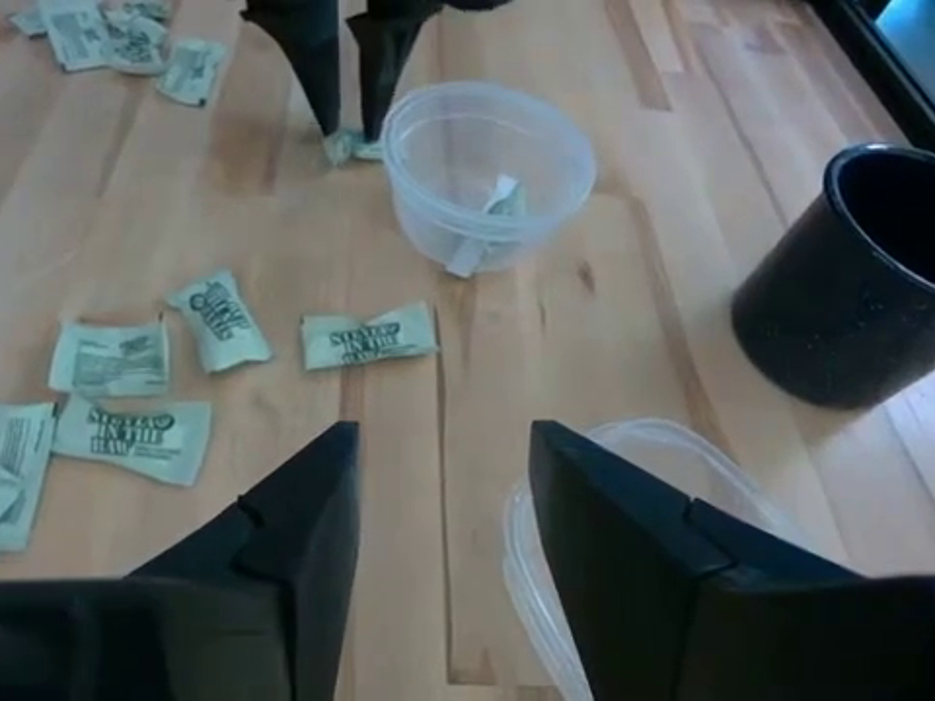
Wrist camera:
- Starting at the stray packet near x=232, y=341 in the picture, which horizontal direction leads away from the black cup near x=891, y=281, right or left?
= left
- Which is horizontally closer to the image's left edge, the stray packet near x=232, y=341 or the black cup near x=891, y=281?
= the stray packet
